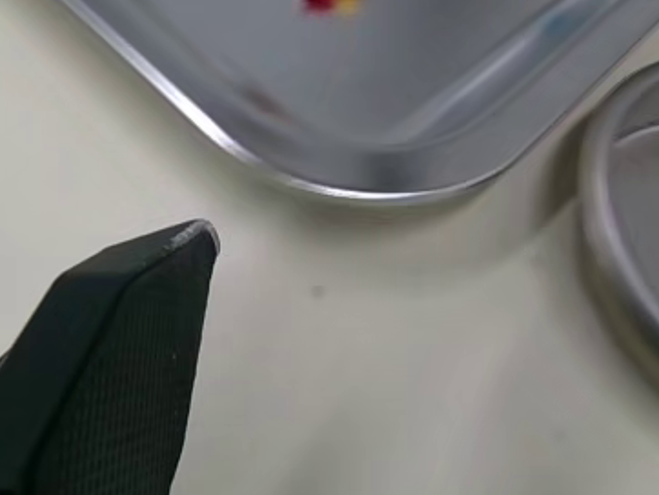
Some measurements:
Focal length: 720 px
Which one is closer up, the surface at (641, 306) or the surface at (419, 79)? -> The surface at (641, 306).
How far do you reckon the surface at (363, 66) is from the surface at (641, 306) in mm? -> 90 mm.
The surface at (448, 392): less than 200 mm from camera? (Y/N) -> Y.
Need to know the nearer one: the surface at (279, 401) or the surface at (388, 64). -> The surface at (279, 401).
